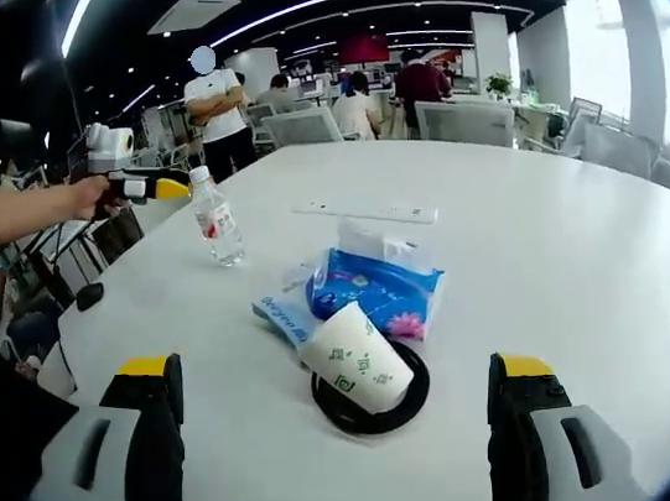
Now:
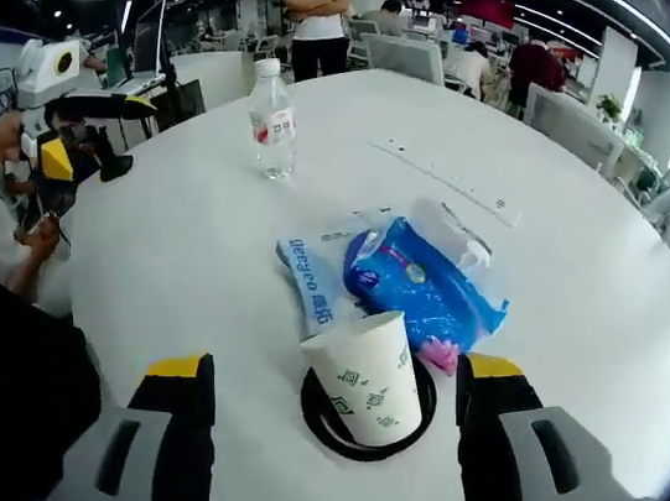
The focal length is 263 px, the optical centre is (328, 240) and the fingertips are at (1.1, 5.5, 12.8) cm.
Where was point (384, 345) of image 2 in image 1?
[350, 321]
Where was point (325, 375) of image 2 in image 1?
[320, 365]
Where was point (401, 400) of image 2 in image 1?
[384, 357]
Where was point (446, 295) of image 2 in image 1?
[388, 284]
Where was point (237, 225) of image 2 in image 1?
[214, 307]
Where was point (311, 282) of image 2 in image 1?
[289, 322]
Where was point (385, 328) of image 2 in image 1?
[346, 310]
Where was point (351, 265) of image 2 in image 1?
[312, 297]
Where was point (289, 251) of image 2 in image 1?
[263, 306]
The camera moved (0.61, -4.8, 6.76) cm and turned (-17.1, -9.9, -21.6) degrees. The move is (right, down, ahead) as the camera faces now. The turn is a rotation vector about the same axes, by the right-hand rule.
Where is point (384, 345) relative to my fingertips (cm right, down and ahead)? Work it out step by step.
In image 1: (350, 321)
Lens distortion: small
With the camera's turn undone = (350, 321) rotated by (17.1, 9.9, 21.6) degrees = (377, 253)
Shift in y = 253 − 345 = -92 px
Pixels from centre = 253 − 240 = 13 px
Depth = (focal length × move down − pixels from centre × move ahead) ÷ shift = (263 × (-4.8) − 13 × 6.76) ÷ (-92) = (-1262.4 − 87.88) ÷ (-92) = -1350.28 ÷ (-92) = 14.7 cm
Right of the camera ≈ 3.4 cm
Down from the camera ≈ 6.3 cm
From the fingertips = (right, down, depth) − fingertips = (3.4, 6.3, 14.7) − (1.1, 5.5, 12.8) = (2.3, 0.8, 1.9) cm
Is that point where the fingertips would close? no
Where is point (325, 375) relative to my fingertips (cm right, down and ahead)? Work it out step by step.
In image 1: (320, 365)
Lens distortion: small
With the camera's turn undone = (320, 365) rotated by (17.1, 9.9, 21.6) degrees = (336, 277)
Shift in y = 277 − 375 = -98 px
Pixels from centre = 277 − 240 = 37 px
Depth = (focal length × move down − pixels from centre × move ahead) ÷ shift = (263 × (-4.8) − 37 × 6.76) ÷ (-98) = (-1262.4 − 250.12) ÷ (-98) = -1512.52 ÷ (-98) = 15.4 cm
Right of the camera ≈ -0.2 cm
Down from the camera ≈ 8.7 cm
From the fingertips = (right, down, depth) − fingertips = (-0.2, 8.7, 15.4) − (1.1, 5.5, 12.8) = (-1.3, 3.2, 2.6) cm
Is that point where the fingertips would close? no
